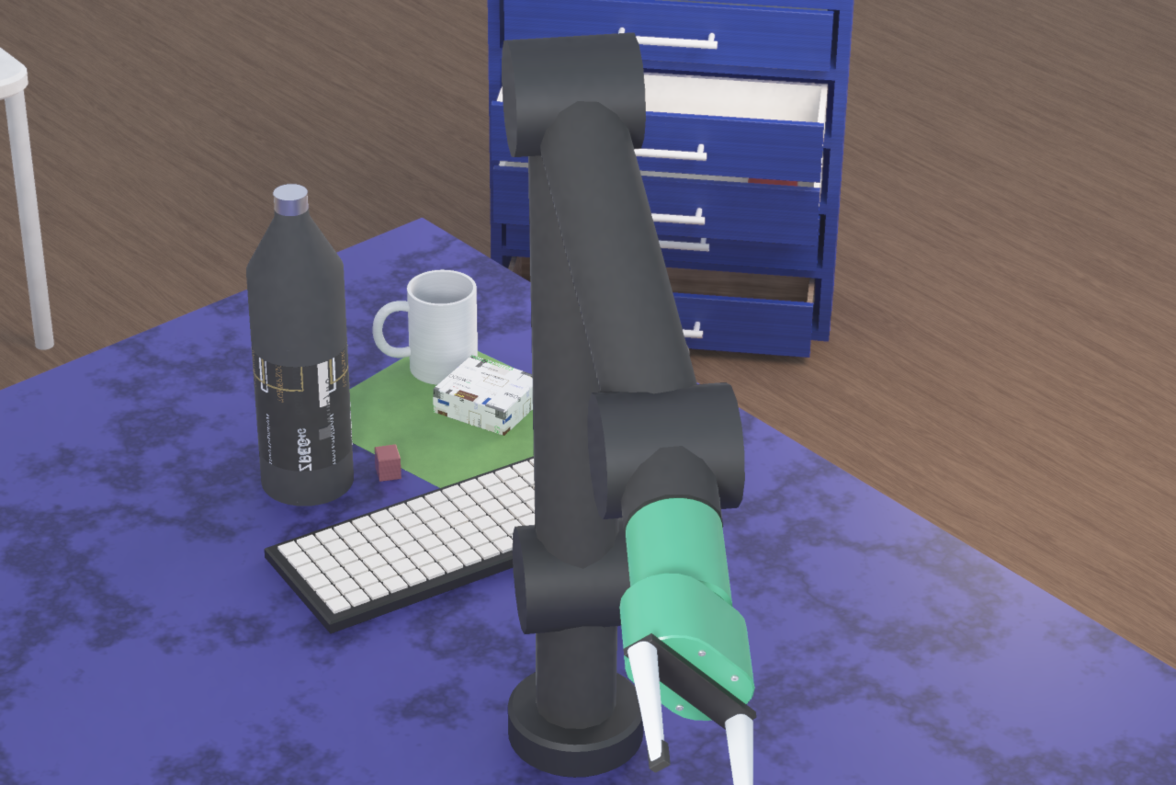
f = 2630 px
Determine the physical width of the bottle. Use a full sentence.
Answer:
A grasp on the bottle requires a jaw opening of about 0.3 ft.
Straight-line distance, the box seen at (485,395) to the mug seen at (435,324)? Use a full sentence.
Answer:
A straight line from the box seen at (485,395) to the mug seen at (435,324) would be 0.3 ft long.
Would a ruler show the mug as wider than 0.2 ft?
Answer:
Yes
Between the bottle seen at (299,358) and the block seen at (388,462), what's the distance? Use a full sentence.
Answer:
A string stretched from the bottle seen at (299,358) to the block seen at (388,462) would measure 0.5 ft.
